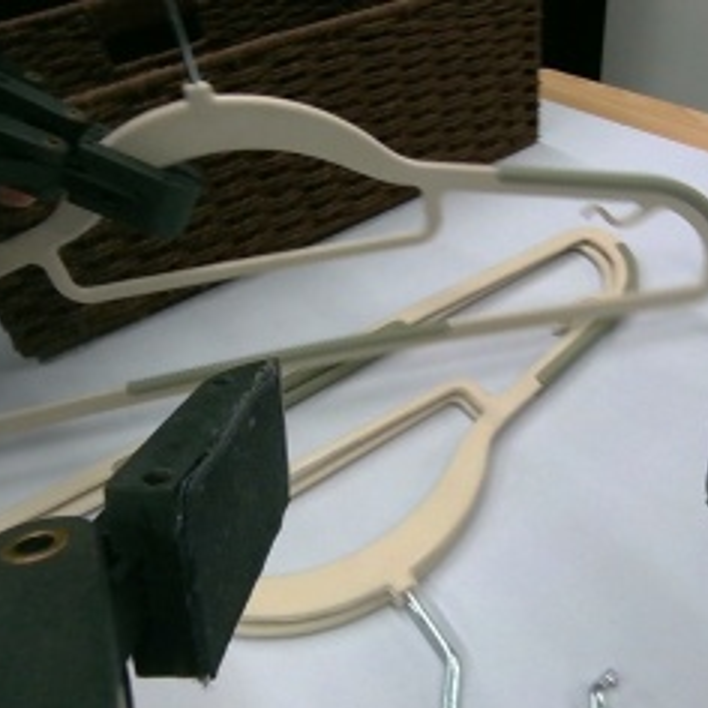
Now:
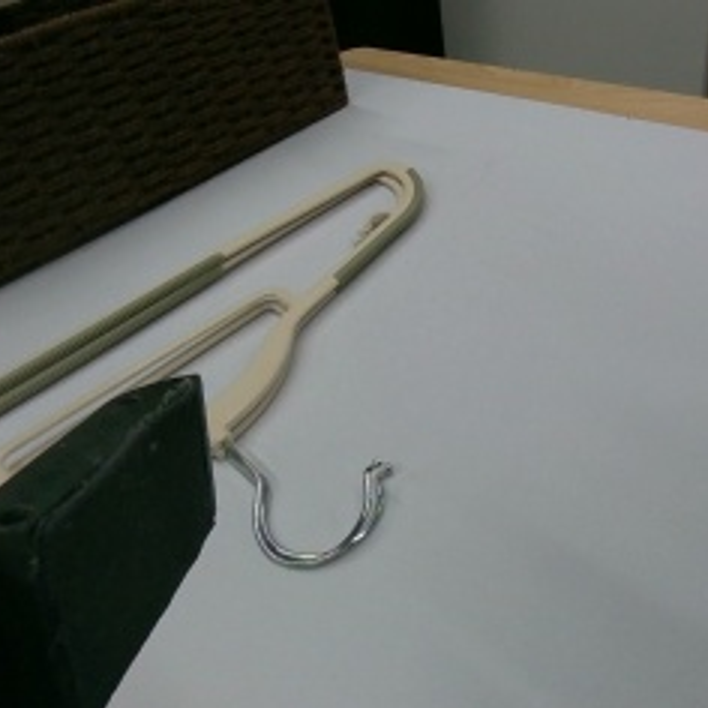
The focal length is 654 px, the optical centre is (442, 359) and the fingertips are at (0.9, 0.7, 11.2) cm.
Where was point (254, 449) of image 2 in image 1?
[440, 603]
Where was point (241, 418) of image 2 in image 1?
[428, 559]
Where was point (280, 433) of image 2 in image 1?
[472, 586]
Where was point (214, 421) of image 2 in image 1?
[396, 559]
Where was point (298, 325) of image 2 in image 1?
[494, 436]
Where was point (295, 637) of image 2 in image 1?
out of view
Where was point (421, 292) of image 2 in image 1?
[639, 415]
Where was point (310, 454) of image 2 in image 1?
[512, 629]
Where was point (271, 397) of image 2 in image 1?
[460, 531]
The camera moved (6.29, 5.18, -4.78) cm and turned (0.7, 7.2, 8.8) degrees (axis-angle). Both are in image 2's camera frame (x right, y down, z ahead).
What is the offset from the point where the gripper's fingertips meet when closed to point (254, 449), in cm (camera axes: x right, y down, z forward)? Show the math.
Same point in image 1: (440, 603)
Lens distortion: small
Without the rotation = (440, 603) rotated by (-0.7, -7.2, -8.8) degrees = (396, 617)
Parallax in y = 617 - 449 = 168 px
Pixels from centre = 617 - 359 = 258 px
Depth = (focal length * move down - pixels from centre * move ahead) / parallax = (654 * 5.18 - 258 * (-4.78)) / 168 = (3387.72 - (-1233.24)) / 168 = 4620.96 / 168 = 27.5 cm
Right of the camera = (x - centre x) * depth / focal length = (254 - 442) * 27.5 / 654 = -7.9 cm
Down from the camera = (y - centre y) * depth / focal length = (449 - 359) * 27.5 / 654 = 3.8 cm
From the fingertips = (right, down, depth) - fingertips = (-7.9, 3.8, 27.5) - (0.9, 0.7, 11.2) = (-8.8, 3.1, 16.3) cm
Is that point where the fingertips would close? no
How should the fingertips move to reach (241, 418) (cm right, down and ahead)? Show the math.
Same point in image 1: (428, 559)
Lens distortion: small
Without the rotation = (428, 559) rotated by (-0.7, -7.2, -8.8) degrees = (377, 575)
Parallax in y = 575 - 418 = 157 px
Pixels from centre = 575 - 359 = 216 px
Depth = (focal length * move down - pixels from centre * move ahead) / parallax = (654 * 5.18 - 216 * (-4.78)) / 157 = (3387.72 - (-1032.48)) / 157 = 4420.2 / 157 = 28.2 cm
Right of the camera = (x - centre x) * depth / focal length = (241 - 442) * 28.2 / 654 = -8.7 cm
Down from the camera = (y - centre y) * depth / focal length = (418 - 359) * 28.2 / 654 = 2.5 cm
From the fingertips = (right, down, depth) - fingertips = (-8.7, 2.5, 28.2) - (0.9, 0.7, 11.2) = (-9.6, 1.8, 17.0) cm
Is that point where the fingertips would close? no
